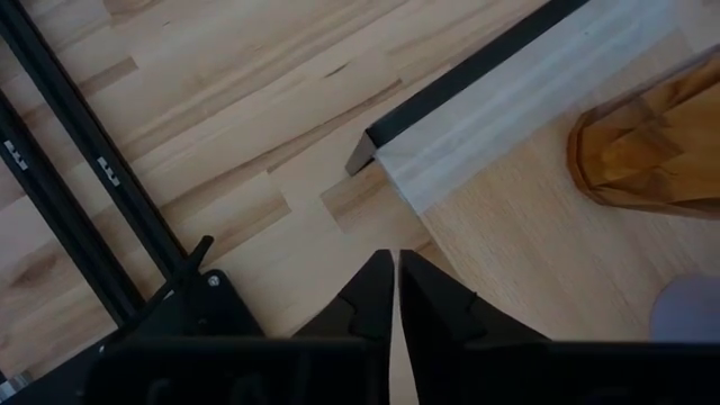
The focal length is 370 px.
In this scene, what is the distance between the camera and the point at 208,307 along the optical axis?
0.316 metres

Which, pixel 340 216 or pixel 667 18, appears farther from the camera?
pixel 340 216

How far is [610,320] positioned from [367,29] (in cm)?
30.9

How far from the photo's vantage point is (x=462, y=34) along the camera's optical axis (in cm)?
35.9

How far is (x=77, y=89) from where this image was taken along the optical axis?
0.321 meters

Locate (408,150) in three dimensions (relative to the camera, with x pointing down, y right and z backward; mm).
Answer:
(-31, 26, -203)

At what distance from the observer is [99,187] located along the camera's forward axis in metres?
0.325

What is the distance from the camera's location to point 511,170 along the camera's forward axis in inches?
8.27

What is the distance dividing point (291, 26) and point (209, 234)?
0.690 feet

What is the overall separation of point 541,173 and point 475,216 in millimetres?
48

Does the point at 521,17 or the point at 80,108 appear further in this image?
the point at 521,17

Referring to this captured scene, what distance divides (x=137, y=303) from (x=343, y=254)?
18.8 centimetres

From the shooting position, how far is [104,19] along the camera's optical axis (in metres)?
0.327

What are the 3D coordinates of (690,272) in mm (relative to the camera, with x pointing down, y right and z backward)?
(41, 203, -223)

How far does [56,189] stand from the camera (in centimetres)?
31.0

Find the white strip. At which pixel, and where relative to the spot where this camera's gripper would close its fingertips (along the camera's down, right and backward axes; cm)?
[529, 101], offset (-8.0, 8.7, -10.2)

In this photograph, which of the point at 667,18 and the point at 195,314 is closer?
the point at 667,18

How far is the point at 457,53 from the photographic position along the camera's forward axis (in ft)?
1.176
